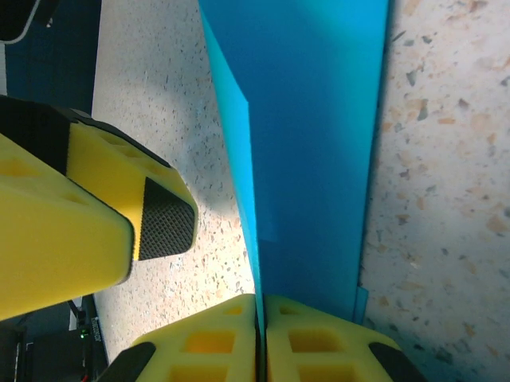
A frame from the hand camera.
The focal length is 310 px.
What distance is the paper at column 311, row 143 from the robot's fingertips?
2.0 in.
